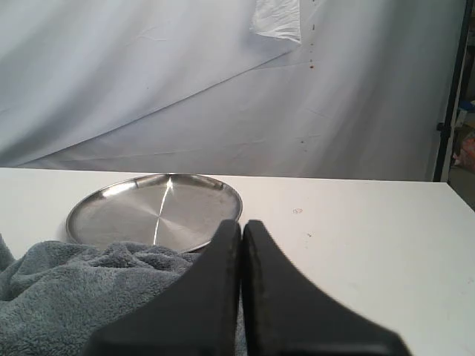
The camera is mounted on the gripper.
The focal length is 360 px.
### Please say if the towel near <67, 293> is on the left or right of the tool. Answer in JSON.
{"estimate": "left"}

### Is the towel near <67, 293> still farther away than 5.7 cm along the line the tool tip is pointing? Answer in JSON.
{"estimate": true}

